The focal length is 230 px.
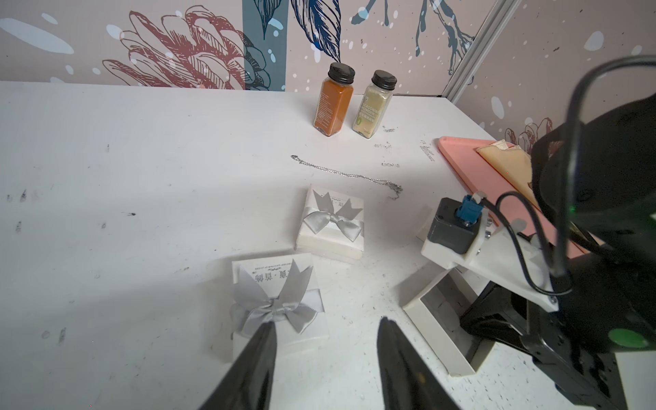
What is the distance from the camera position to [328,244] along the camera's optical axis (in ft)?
0.820

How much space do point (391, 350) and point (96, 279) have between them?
0.257 m

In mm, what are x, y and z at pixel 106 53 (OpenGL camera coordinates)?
(-346, 216, -361)

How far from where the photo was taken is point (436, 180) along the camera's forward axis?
0.433 m

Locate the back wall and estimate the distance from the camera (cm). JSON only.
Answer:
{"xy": [177, 42], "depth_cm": 39.1}

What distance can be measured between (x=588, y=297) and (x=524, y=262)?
3.7 centimetres

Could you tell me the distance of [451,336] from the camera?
0.783ft

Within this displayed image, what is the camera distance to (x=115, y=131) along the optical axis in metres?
0.312

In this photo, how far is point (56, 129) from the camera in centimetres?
28.9

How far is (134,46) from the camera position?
1.215ft

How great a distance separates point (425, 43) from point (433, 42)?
0.031m

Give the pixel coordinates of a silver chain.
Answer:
(350, 174)

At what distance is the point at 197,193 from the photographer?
283 mm

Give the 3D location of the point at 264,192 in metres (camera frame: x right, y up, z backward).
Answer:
(-0.083, 0.011, -0.311)

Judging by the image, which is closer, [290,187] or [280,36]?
[290,187]

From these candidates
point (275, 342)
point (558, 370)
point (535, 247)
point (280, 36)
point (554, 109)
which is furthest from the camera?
point (554, 109)

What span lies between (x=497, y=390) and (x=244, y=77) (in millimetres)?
590

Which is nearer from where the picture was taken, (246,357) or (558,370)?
(246,357)

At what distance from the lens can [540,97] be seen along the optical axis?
58.3 cm
